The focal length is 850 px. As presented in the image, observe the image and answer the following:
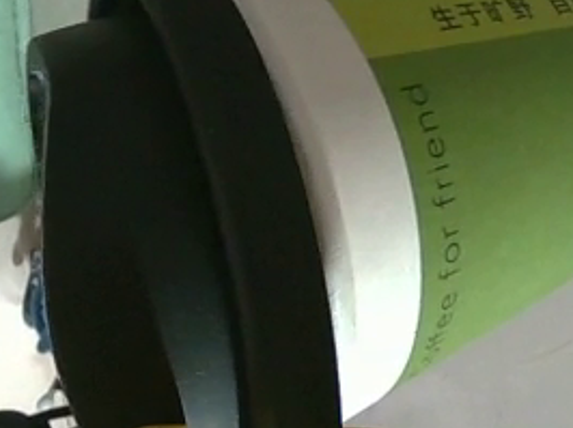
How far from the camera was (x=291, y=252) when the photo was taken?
0.304 feet

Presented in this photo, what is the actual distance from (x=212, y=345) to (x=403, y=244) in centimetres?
3.1

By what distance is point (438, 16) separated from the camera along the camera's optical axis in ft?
0.41

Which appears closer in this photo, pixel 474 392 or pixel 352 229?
pixel 352 229

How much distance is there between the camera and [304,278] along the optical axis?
0.305 feet

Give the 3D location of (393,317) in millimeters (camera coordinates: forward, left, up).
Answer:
(113, -14, -13)

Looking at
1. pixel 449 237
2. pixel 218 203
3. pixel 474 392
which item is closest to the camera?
pixel 218 203

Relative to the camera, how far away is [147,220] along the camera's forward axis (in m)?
0.09

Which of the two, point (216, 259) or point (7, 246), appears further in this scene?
point (7, 246)

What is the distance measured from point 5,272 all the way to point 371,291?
73.1 centimetres

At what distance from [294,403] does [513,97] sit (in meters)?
0.06

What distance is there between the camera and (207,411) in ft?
0.31

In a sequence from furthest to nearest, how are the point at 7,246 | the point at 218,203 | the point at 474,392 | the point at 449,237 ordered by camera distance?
the point at 7,246 > the point at 474,392 > the point at 449,237 > the point at 218,203

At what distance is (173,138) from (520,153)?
0.05 meters

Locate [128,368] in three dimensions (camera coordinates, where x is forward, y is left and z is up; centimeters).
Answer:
(11.9, 2.2, -2.2)

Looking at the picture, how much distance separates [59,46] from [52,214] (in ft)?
0.09

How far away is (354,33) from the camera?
0.11m

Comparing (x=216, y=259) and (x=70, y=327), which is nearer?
(x=216, y=259)

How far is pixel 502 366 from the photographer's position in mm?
255

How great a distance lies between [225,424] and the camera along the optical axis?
0.311 ft

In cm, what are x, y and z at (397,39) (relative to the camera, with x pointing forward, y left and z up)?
(11.8, -1.5, 2.4)

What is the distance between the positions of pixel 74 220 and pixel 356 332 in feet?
0.14

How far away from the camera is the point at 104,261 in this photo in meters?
0.12
